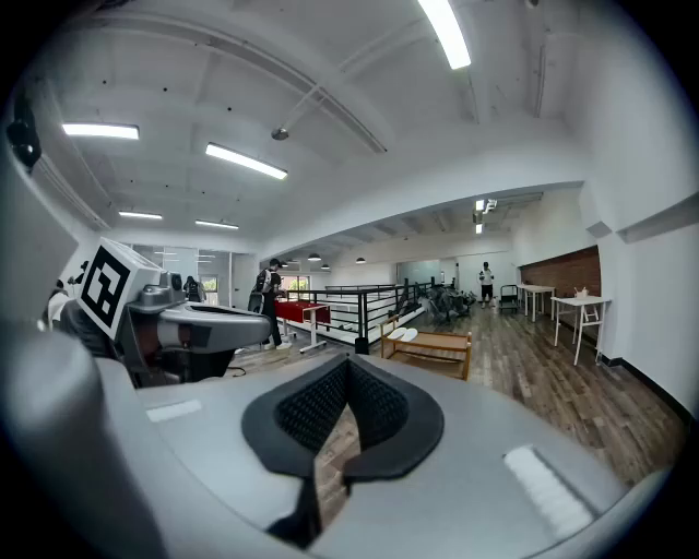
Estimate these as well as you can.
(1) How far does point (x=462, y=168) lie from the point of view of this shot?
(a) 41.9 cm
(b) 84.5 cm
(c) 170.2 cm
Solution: c
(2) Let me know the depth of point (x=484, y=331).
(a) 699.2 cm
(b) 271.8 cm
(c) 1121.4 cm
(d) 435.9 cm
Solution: b
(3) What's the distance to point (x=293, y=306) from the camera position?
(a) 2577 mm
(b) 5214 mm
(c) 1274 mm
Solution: a
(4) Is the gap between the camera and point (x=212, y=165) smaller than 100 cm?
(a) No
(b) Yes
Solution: a
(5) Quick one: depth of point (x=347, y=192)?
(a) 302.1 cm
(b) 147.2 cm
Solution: a
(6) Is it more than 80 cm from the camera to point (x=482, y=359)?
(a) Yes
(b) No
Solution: a
